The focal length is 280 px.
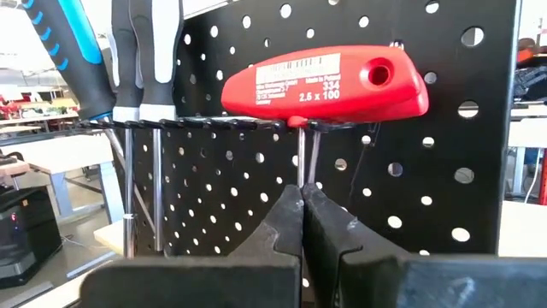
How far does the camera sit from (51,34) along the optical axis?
0.600ft

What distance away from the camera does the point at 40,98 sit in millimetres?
4152

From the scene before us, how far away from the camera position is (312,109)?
95 mm

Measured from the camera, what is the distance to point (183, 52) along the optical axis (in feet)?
0.609

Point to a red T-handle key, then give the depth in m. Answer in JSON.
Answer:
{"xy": [325, 81], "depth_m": 0.091}

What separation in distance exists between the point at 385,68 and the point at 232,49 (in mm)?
103

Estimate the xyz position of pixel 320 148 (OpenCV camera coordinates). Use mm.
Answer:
(24, -2, 138)

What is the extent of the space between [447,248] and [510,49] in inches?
3.05

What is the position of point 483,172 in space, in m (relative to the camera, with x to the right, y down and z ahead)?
(0.078, 0.008, 0.101)

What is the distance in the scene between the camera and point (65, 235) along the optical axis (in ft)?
7.830

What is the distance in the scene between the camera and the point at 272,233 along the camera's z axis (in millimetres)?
68

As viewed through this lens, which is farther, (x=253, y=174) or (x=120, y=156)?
(x=120, y=156)

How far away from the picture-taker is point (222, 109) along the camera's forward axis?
0.175 metres

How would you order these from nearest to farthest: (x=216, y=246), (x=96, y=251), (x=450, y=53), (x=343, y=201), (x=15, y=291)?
(x=450, y=53) < (x=343, y=201) < (x=216, y=246) < (x=15, y=291) < (x=96, y=251)

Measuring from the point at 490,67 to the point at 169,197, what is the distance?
22.3 cm

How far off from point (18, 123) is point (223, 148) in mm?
4487

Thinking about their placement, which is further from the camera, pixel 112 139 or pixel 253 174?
pixel 112 139

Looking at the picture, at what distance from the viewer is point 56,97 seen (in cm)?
424.7
